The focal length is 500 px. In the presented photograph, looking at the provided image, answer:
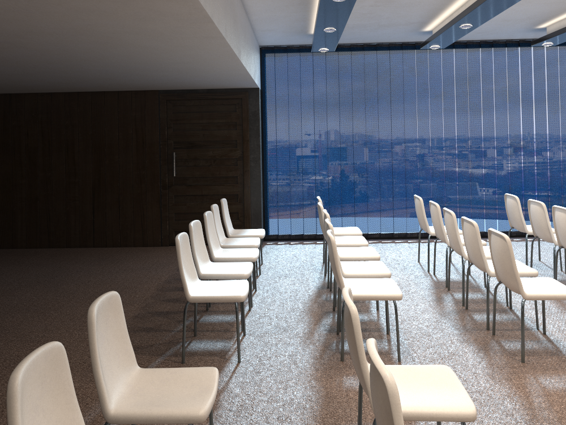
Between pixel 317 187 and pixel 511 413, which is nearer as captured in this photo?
pixel 511 413

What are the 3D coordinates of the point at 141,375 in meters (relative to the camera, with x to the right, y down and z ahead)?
(-0.70, 0.79, 2.61)

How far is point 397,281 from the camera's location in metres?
5.80

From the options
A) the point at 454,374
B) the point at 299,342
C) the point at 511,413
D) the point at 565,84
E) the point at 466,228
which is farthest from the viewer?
the point at 565,84

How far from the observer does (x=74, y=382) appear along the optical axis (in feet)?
11.8

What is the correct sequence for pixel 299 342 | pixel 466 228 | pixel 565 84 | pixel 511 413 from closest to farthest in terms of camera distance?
pixel 511 413, pixel 299 342, pixel 466 228, pixel 565 84

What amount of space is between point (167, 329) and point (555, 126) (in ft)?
21.9

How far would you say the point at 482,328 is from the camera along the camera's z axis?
440 centimetres

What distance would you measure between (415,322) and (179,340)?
6.68ft

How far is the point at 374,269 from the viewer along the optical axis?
4.57m

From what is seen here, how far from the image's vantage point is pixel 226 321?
4.69 meters

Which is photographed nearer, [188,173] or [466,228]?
[466,228]

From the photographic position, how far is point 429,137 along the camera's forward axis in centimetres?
787

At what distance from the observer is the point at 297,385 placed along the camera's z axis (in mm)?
3501

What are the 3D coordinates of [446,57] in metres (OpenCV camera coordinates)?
(2.62, -2.45, 7.64)

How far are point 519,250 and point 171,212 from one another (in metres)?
5.19

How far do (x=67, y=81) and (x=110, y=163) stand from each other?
5.53 feet

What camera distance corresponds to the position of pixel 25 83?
6.49m

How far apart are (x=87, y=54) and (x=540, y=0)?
4940 mm

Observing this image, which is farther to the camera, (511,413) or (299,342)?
(299,342)

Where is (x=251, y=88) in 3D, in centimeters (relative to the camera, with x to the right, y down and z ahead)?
(-49, -193, 758)

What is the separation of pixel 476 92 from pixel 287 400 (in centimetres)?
617

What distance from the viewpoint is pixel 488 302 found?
434cm
